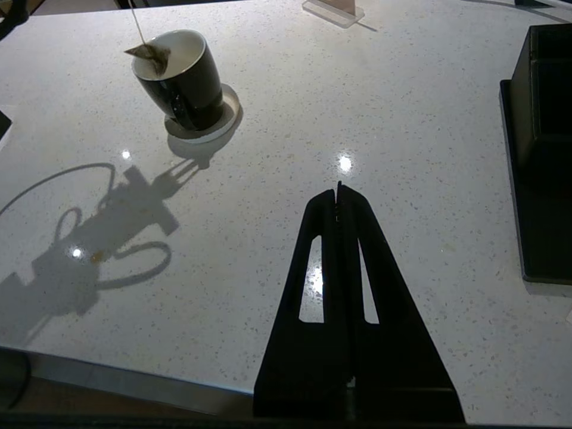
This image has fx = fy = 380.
<question>Please report the distance between the lens and the tea bag seen at 149,55. Give it in centimeters. Leave out the unit.</question>
<answer>46</answer>
<question>Based on this photo, what's the distance between the tea bag seen at 149,55 and the point at 558,392, in centimeters? Leave out the unit.</question>
<answer>52</answer>
<question>Depth to the point at 204,237, please. Give it in centimeters. Leave out the unit.</question>
<answer>42</answer>
<question>Guess how far the point at 227,242 is from the lens. Give it in centimeters. Leave out the unit.</question>
<answer>41</answer>
<question>Would the point at 106,114 be farther from the viewpoint than the point at 295,211?</question>
<answer>Yes.</answer>
